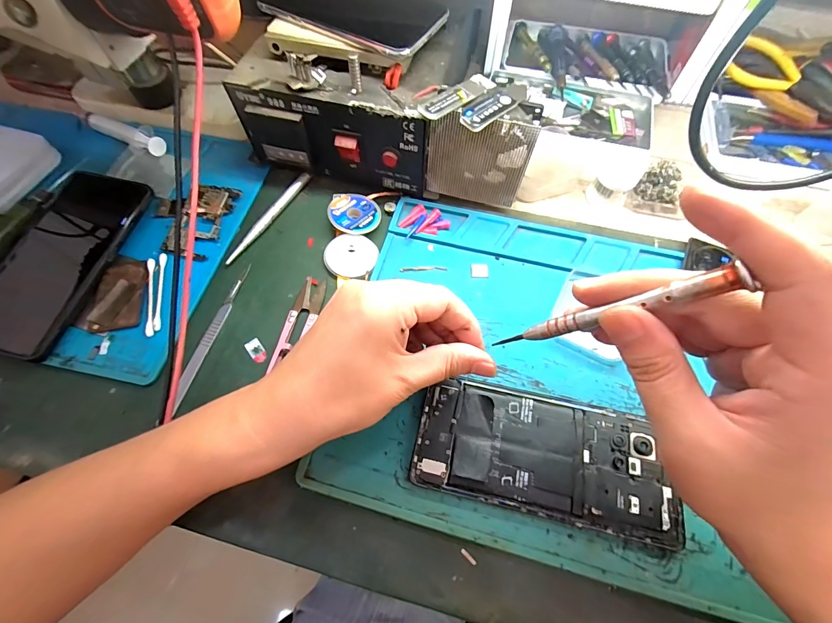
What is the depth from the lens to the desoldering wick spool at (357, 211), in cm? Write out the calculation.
Opposite edges: (327, 214), (381, 214)
True span across the line of sight ~ 4.8 cm
Span in the image = 381 - 327 = 54 px
Focal length ~ 360 px
Distance from the camera = focal length * true span / span in the image = 360 * 4.8 / 54 = 32.0 cm
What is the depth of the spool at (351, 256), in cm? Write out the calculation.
Opposite edges: (323, 256), (378, 256)
True span across the line of sight ~ 4.6 cm
Span in the image = 378 - 323 = 55 px
Distance from the camera = focal length * true span / span in the image = 360 * 4.6 / 55 = 30.1 cm
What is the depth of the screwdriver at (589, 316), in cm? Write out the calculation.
Opposite edges: (492, 345), (757, 280)
True span across the line of sight ~ 12.3 cm
Span in the image = sqrt((757 - 492)**2 + (345 - 280)**2) = 273 px
Distance from the camera = focal length * true span / span in the image = 360 * 12.3 / 273 = 16.2 cm
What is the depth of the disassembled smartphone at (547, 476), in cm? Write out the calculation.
Opposite edges: (415, 438), (681, 506)
True span across the line of sight ~ 17.7 cm
Span in the image = sqrt((681 - 415)**2 + (506 - 438)**2) = 275 px
Distance from the camera = focal length * true span / span in the image = 360 * 17.7 / 275 = 23.2 cm
